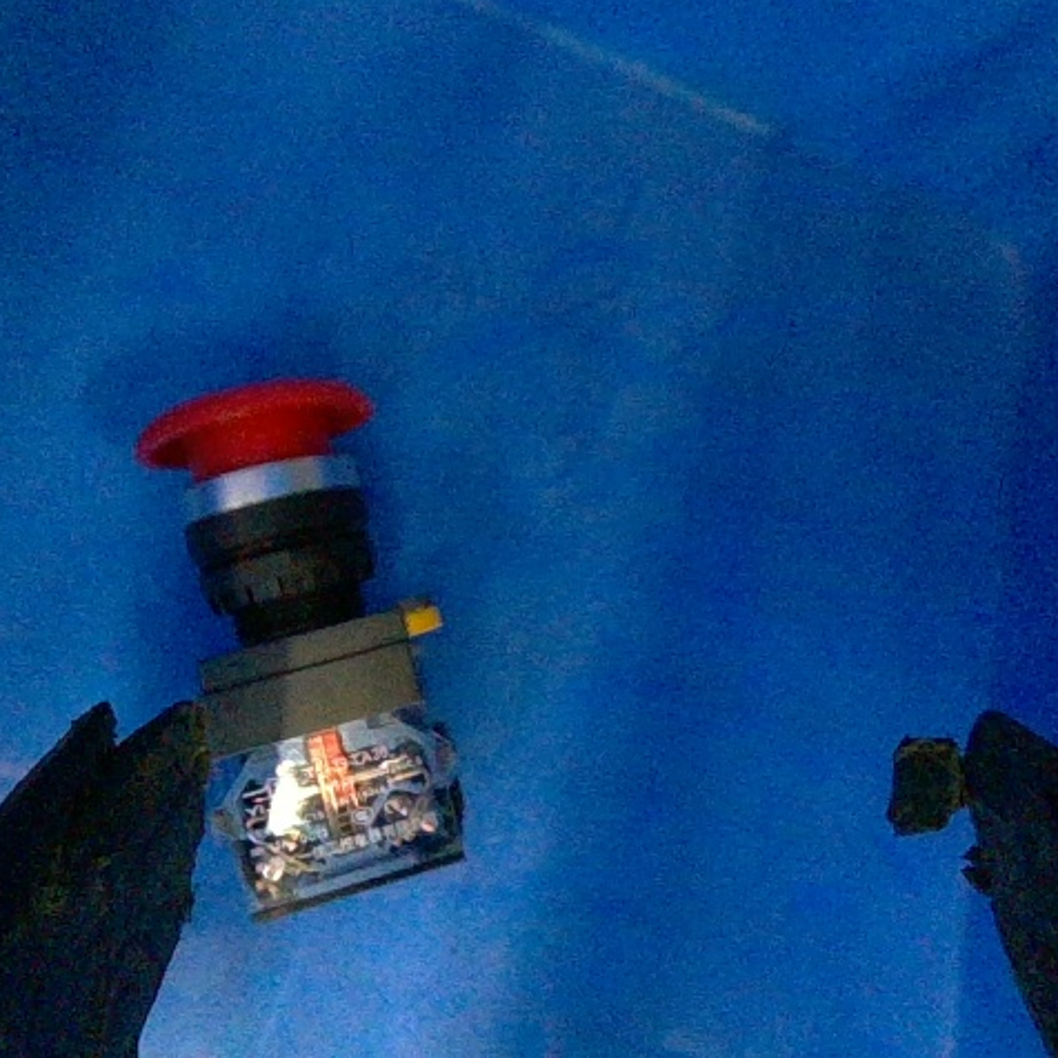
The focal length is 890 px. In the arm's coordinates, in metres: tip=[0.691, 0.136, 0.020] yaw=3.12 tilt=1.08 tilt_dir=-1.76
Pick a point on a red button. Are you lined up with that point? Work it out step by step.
Red button: pixel (307, 661)
Spot straight below the gripper: (454, 830)
Gap right in the picture: about -0.027 m
Gap up in the picture: about 0.020 m
Picture right, in the arm's axes = (cos(yaw), sin(yaw)) = (cos(3.12), sin(3.12)) = (-1.000, 0.022)
Picture up, in the arm's axes = (-sin(yaw), cos(yaw)) = (-0.022, -1.000)
Move = gap right * picture right + gap up * picture up = -0.027 * (-1.000, 0.022) + 0.020 * (-0.022, -1.000) = (0.027, -0.021) m
New position = tip + move = (0.691, 0.136) + (0.027, -0.021) = (0.718, 0.115) m
Distance to move = sqrt(0.027^2 + (-0.021)^2) = 0.034 m
Lined up (within 0.02 m)? 0.034 >= 0.02, so no
